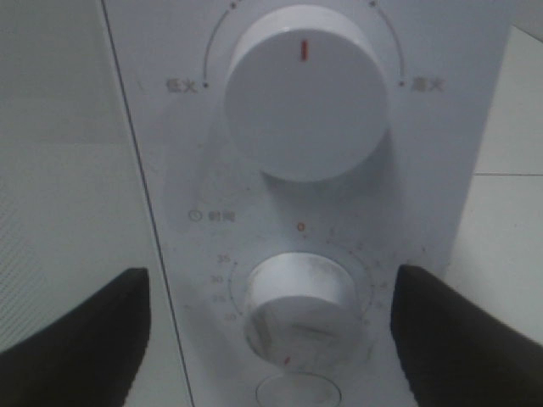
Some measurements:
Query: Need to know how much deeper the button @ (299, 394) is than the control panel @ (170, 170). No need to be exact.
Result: 6 cm
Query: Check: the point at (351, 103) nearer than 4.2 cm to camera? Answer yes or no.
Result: No
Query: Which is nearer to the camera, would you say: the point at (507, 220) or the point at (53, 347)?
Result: The point at (53, 347)
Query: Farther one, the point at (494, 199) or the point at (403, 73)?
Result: The point at (494, 199)
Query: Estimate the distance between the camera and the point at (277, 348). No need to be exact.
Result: 14 cm
